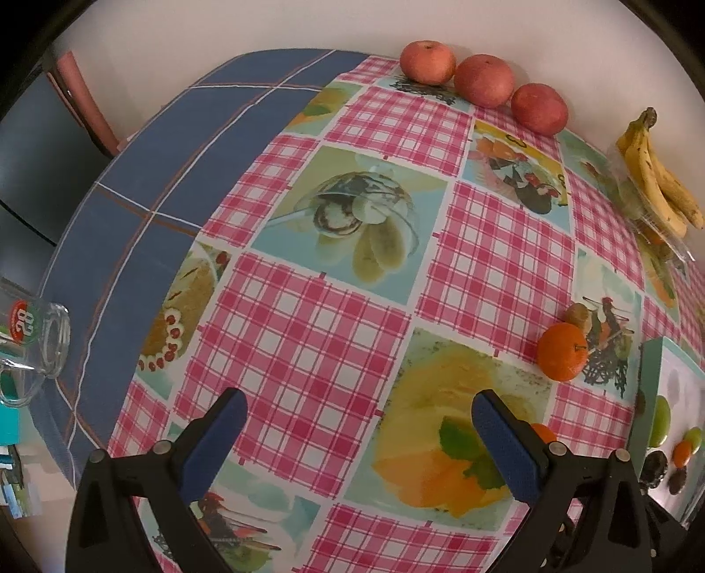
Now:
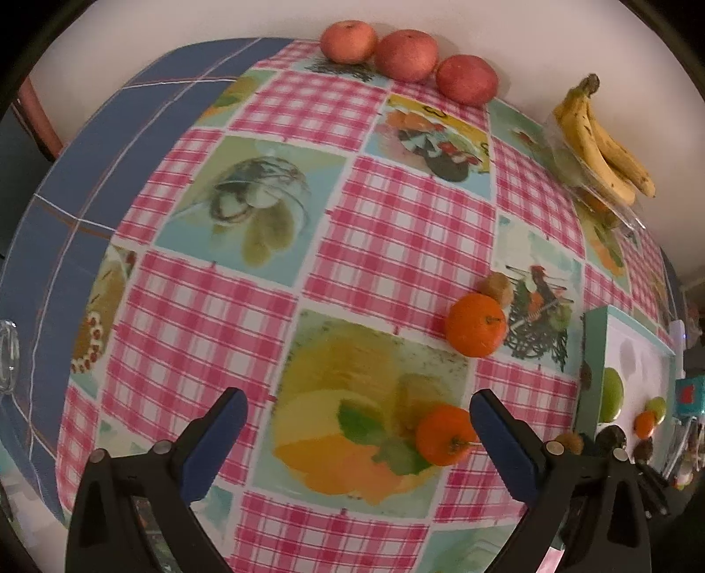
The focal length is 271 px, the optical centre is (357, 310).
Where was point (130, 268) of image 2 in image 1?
[221, 268]
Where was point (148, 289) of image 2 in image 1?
[244, 293]
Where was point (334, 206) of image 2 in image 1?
[440, 229]
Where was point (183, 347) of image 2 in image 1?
[284, 356]
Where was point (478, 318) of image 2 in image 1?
[569, 346]
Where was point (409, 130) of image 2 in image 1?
[498, 159]
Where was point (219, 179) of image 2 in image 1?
[321, 188]
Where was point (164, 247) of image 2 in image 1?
[262, 251]
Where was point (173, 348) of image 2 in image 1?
[271, 356]
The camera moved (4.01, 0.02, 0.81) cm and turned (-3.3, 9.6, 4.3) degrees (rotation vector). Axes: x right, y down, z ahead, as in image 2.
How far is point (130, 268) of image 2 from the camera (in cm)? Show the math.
Match in image 1: (221, 268)
Lens distortion: too large to triangulate
Depth by eye ≈ 14.5 cm
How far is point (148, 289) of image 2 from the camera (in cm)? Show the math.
Match in image 1: (244, 293)
Lens distortion: too large to triangulate
Depth by eye ≈ 14.5 cm
